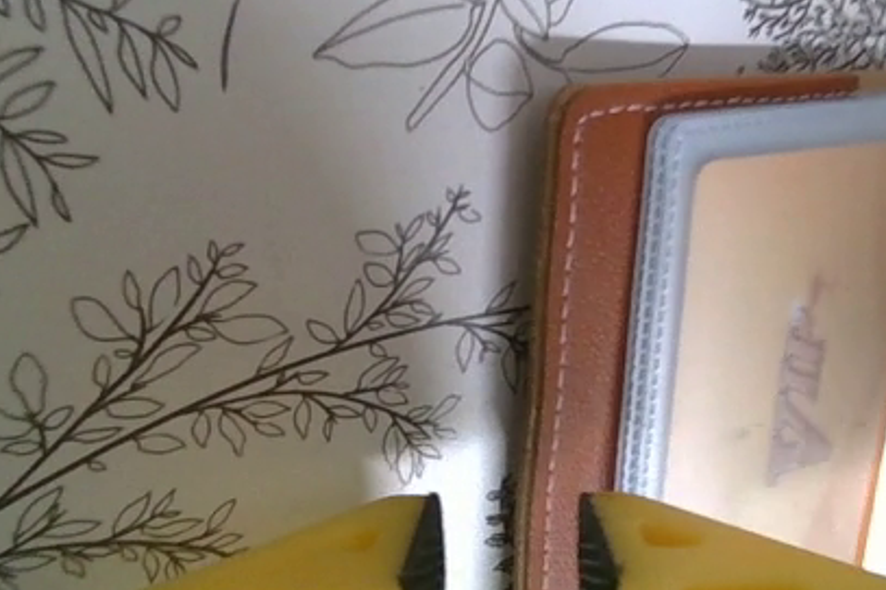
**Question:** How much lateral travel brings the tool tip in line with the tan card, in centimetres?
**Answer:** right by 4.0 cm

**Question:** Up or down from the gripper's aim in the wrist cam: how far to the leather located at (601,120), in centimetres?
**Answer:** up by 4.0 cm

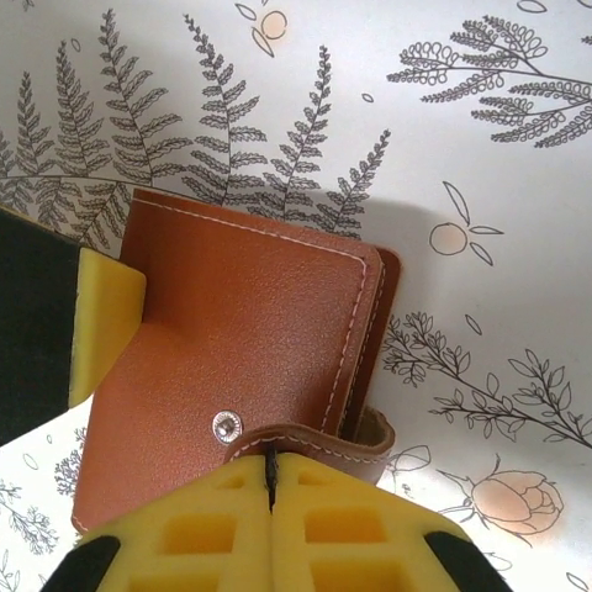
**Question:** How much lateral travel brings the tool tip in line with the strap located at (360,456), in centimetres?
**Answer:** right by 1.8 cm

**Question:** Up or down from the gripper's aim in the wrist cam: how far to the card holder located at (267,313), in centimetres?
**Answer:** up by 2.0 cm

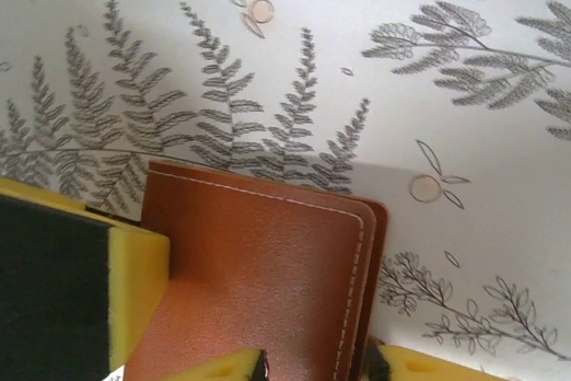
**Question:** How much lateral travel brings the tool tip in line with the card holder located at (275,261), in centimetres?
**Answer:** left by 1.2 cm

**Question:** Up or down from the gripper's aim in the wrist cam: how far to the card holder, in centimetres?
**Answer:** up by 0.7 cm

